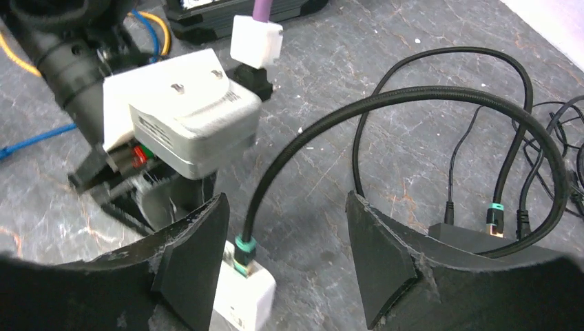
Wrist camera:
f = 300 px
Give me the range from the camera to the spot at pixel (536, 96). A rough figure will do. Write numbers in words. thirty-six centimetres
How much farther than the spot at pixel (231, 221) is the spot at pixel (24, 94) from the camera? A rough figure will do. Write numbers in words. five centimetres
From the camera's viewpoint, is the spot at pixel (302, 243) closer in than the spot at pixel (337, 27)? yes
